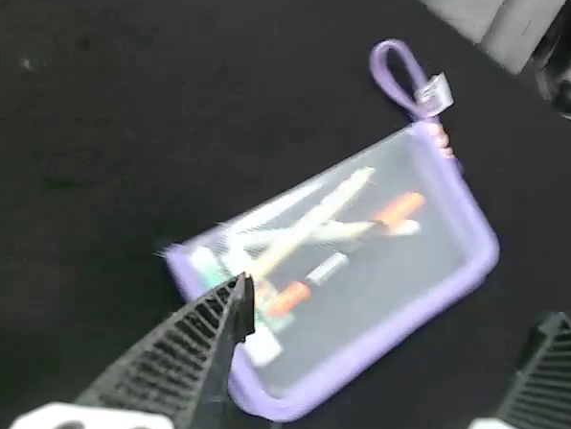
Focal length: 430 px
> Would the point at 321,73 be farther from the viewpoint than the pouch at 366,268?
Yes
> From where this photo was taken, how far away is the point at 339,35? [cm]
38.4 cm
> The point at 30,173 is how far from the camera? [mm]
286 mm
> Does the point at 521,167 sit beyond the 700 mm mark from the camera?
No
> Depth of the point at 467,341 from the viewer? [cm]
31.4 cm
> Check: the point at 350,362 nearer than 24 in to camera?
Yes
